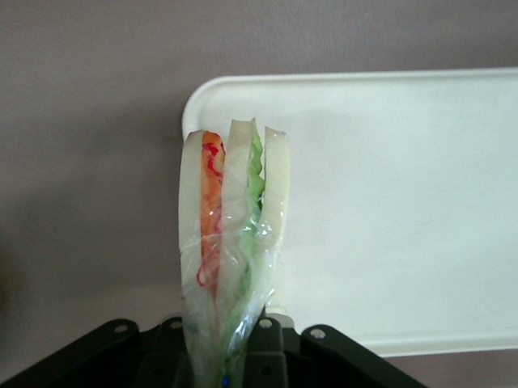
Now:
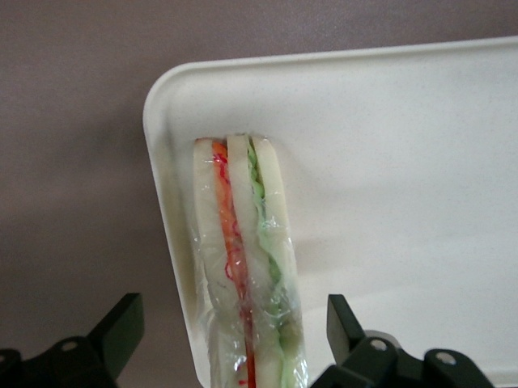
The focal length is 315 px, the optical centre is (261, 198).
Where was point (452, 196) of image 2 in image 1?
[429, 192]
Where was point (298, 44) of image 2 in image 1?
[312, 65]
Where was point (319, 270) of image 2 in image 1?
[318, 252]
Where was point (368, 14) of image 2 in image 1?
[369, 44]
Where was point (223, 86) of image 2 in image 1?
[249, 95]
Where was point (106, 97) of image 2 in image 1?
[150, 100]
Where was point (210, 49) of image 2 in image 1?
[240, 65]
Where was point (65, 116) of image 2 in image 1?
[114, 115]
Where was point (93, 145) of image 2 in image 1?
[135, 140]
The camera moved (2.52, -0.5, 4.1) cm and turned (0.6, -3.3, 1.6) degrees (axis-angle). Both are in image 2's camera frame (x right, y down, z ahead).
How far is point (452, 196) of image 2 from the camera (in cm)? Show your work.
In image 1: (429, 192)
Lens distortion: small
With the camera's turn undone = (429, 192) rotated by (-0.6, 3.3, -1.6) degrees = (453, 190)
Parallax in y = 190 - 196 = -6 px, too small to triangulate
Depth ≈ 21.3 cm
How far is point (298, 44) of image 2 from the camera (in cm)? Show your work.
In image 1: (312, 65)
Lens distortion: small
With the camera's turn undone = (312, 65) rotated by (-0.6, 3.3, -1.6) degrees = (327, 66)
Parallax in x = 327 - 298 = 29 px
Pixels from centre = 327 - 261 = 66 px
Depth = (focal length * move right - pixels from centre * move ahead) / parallax = (315 * 2.52 - 66 * 4.1) / 29 = (793.8 - 270.6) / 29 = 523.2 / 29 = 18.0 cm
